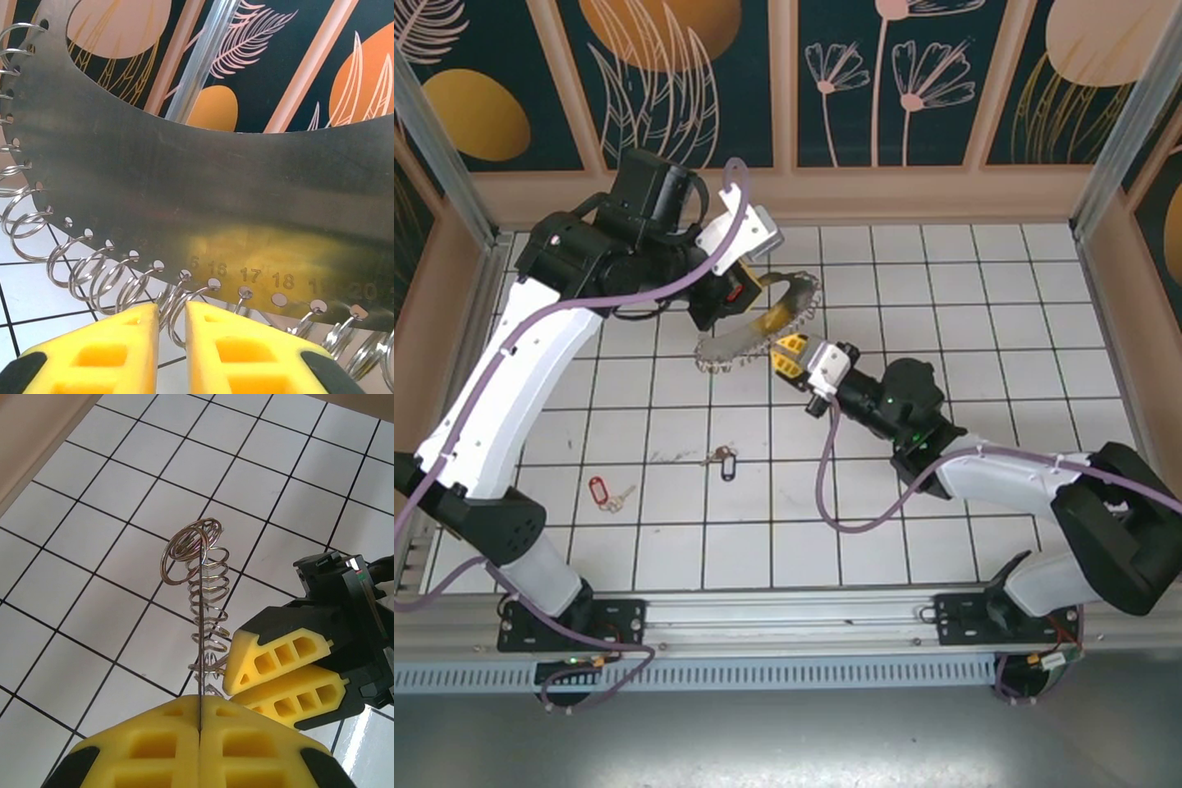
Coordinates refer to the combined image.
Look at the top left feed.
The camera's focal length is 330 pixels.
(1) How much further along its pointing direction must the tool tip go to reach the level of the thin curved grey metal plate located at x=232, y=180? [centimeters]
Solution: 1.8 centimeters
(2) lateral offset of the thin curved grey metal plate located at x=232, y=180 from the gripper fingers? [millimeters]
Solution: 17 millimeters right
